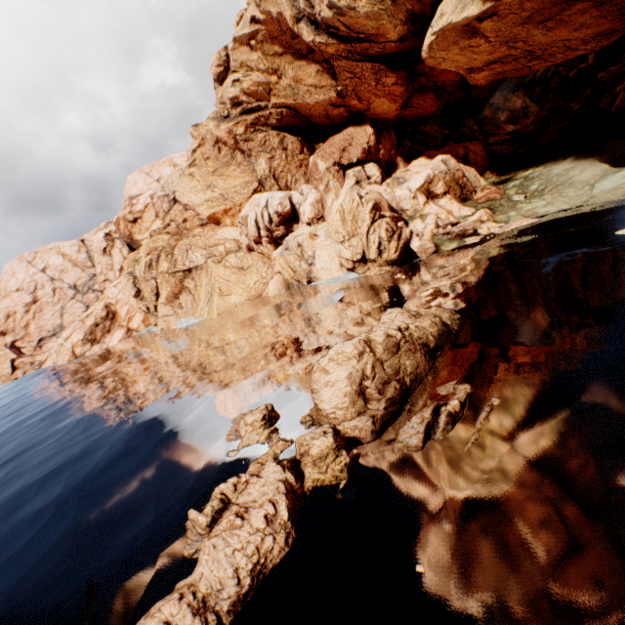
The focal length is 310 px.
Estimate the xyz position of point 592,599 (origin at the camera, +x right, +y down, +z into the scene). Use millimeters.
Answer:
(4494, 4604, 5020)

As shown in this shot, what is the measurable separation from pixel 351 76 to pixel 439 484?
39995 mm

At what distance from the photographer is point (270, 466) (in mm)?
9656

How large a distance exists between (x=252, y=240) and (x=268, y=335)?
27.5 meters

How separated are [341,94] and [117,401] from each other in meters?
40.2

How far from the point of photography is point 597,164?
2909cm

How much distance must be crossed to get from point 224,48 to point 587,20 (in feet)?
126

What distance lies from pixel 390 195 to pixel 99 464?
3554cm

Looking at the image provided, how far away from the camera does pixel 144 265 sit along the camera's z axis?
53688 millimetres

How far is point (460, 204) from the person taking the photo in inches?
1344

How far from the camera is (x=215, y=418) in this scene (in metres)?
15.8

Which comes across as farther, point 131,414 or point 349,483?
point 131,414

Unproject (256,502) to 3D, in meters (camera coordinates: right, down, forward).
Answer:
(-1.58, 5.34, 8.78)

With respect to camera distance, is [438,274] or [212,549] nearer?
[212,549]

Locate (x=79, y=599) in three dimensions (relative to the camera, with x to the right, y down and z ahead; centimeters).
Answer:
(-657, 808, 881)

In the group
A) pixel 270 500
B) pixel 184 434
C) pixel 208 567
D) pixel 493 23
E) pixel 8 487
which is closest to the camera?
pixel 208 567

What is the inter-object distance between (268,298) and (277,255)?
5.96 m

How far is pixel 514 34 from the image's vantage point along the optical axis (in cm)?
2578

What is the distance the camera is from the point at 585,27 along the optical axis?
80.6 ft

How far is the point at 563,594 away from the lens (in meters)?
5.19

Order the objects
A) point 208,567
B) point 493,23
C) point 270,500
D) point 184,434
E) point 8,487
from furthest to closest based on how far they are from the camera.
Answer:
point 493,23 > point 8,487 > point 184,434 > point 270,500 > point 208,567

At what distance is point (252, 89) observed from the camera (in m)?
40.8
